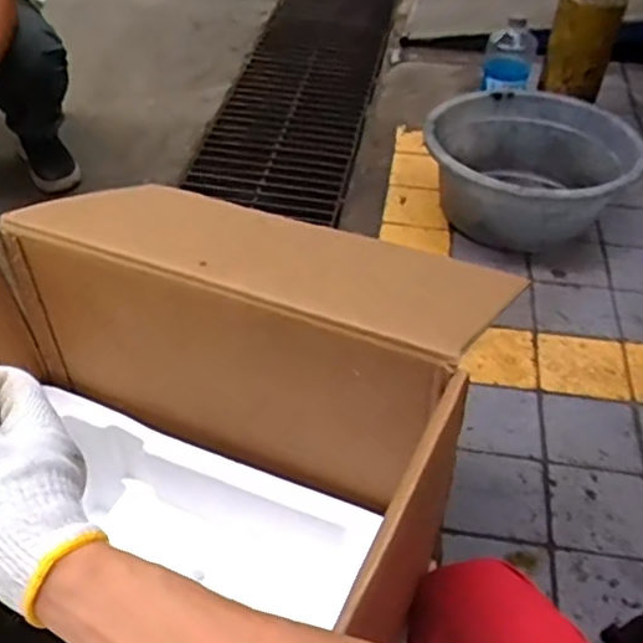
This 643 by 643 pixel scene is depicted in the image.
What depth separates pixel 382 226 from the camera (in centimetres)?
165.7

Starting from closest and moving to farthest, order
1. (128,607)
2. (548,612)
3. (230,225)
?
(128,607) < (548,612) < (230,225)

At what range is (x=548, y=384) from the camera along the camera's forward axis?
1.278 m

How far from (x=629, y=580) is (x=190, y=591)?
809 millimetres

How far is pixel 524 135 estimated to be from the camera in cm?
175.6

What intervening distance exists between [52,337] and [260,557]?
1.276 feet

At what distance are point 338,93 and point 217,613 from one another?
6.864 feet

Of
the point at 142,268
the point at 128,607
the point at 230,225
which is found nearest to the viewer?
the point at 128,607

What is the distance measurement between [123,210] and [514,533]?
696mm

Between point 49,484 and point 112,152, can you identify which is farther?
point 112,152

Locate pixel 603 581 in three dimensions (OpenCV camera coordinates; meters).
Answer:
(0.381, 0.355, 0.986)

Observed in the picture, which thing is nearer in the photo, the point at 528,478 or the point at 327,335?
the point at 327,335

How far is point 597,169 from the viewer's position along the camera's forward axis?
5.431 ft

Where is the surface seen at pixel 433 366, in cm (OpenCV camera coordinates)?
(9.6, 4.2, 64.6)

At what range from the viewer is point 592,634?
93.6cm

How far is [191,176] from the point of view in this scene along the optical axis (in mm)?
1863

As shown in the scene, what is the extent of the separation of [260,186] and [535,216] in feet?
2.277

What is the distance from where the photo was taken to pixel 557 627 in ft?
2.066

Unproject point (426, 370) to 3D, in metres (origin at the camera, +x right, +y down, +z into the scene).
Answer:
(0.091, 0.046, 0.654)

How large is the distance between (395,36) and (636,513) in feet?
5.883

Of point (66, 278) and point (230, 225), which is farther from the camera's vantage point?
point (230, 225)

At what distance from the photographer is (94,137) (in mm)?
1837

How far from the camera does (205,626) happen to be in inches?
14.25
